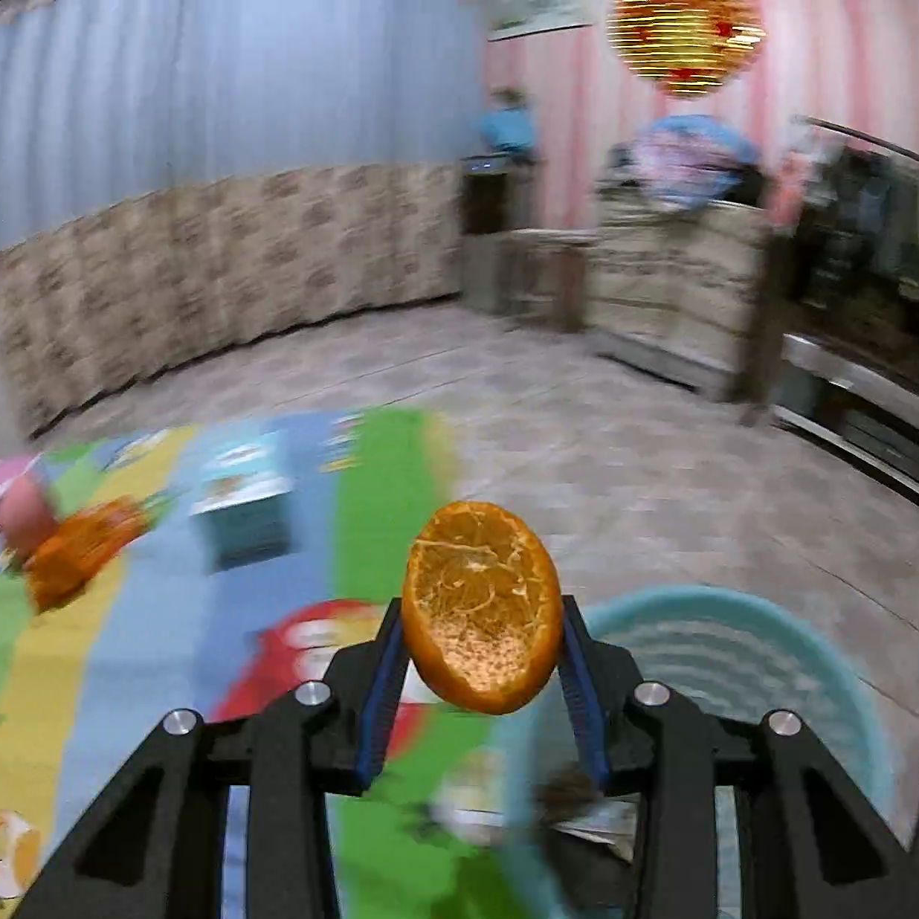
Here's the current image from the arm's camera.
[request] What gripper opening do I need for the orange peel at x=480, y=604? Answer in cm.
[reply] 3.6
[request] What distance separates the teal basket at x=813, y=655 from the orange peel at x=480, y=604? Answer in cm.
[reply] 28.6
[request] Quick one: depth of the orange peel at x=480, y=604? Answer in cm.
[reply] 9.8
